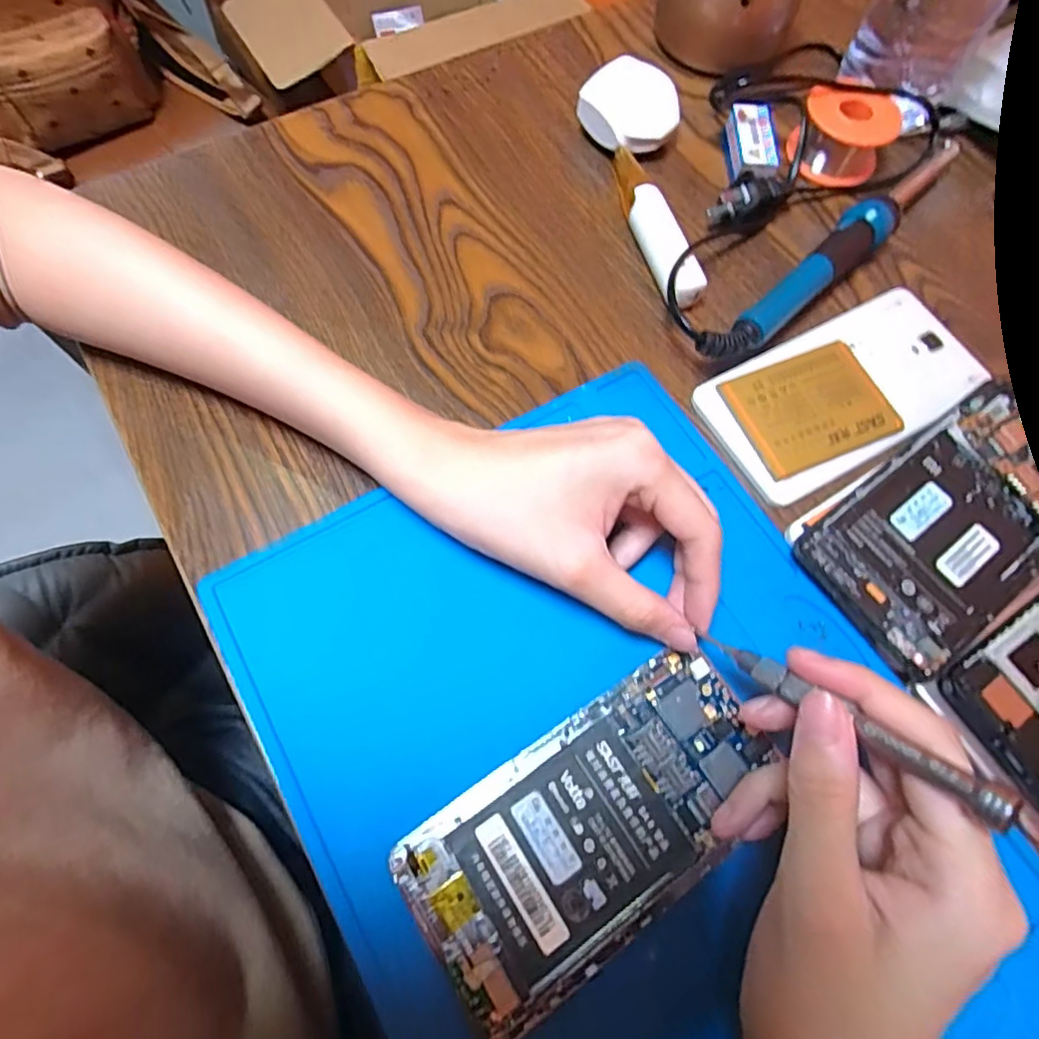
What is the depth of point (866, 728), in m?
0.18
